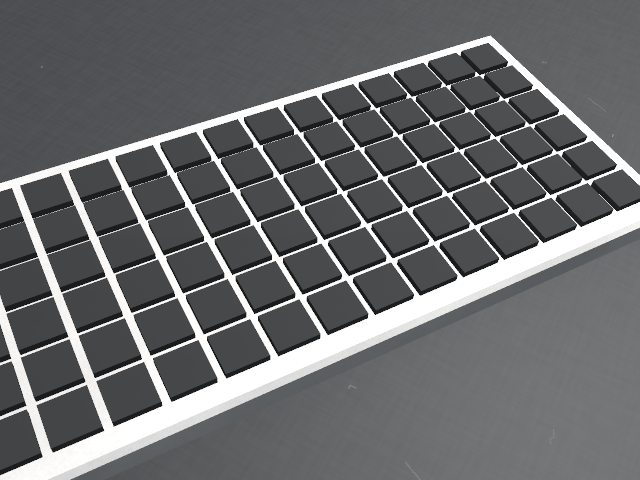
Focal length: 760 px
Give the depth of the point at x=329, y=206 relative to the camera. 11.7 inches
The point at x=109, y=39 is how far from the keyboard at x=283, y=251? 6.8 inches
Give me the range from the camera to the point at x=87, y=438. 9.2 inches
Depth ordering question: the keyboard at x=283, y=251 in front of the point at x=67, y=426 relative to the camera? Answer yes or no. No
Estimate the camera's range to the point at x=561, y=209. 11.9 inches
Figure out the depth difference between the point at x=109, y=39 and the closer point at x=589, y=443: 5.0 inches
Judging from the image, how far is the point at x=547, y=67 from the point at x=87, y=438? 11.2 inches
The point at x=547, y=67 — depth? 15.3 inches
